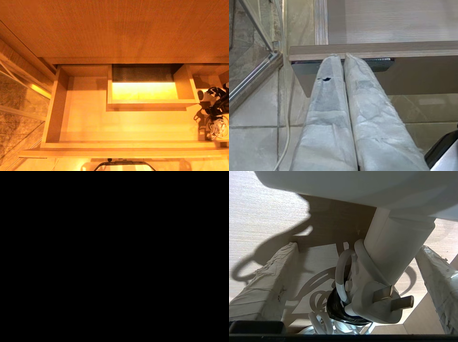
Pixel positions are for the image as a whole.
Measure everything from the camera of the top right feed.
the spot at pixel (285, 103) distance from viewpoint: 70.5 centimeters
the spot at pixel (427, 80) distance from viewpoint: 34.5 centimeters
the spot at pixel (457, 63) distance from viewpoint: 29.7 centimeters
